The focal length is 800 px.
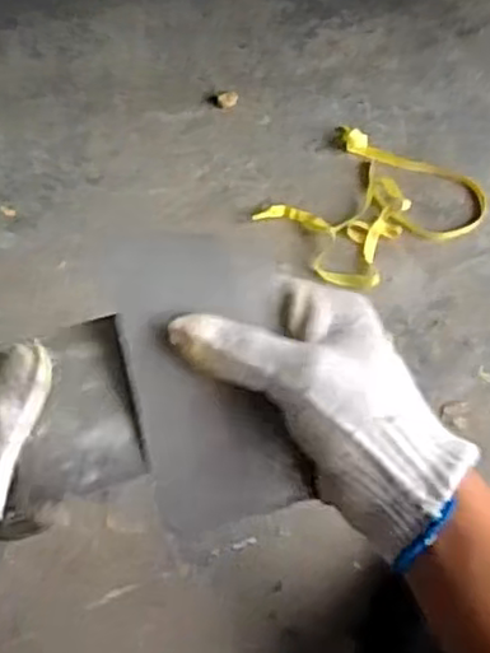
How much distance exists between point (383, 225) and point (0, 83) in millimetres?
598

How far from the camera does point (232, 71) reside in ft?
3.72

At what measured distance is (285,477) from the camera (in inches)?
15.15

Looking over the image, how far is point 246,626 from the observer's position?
870 mm

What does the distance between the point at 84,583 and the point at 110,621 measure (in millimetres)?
45

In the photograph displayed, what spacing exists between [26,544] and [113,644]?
13.3 centimetres

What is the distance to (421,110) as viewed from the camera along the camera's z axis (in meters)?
1.11

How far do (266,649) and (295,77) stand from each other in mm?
749

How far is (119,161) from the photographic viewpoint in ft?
3.67

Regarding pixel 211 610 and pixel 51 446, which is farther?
pixel 211 610

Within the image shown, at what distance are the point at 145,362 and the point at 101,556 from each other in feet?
1.87

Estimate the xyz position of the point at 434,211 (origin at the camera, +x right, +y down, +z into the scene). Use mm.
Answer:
(250, -154, 1057)

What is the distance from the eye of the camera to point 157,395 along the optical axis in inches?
14.47

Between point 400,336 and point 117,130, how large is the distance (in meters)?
0.49

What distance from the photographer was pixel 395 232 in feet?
3.40

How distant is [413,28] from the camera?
3.805 ft

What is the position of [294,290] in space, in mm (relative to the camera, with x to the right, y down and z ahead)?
(23, -18, 373)

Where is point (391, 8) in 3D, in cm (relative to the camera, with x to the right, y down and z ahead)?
(23.4, -50.9, 123.1)

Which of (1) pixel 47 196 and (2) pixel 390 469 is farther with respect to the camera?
(1) pixel 47 196

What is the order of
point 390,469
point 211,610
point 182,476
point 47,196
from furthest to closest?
point 47,196 → point 211,610 → point 182,476 → point 390,469

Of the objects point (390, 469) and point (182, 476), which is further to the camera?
point (182, 476)

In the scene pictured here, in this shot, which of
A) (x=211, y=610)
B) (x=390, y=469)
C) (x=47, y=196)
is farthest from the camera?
(x=47, y=196)

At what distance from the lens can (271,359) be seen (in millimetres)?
344
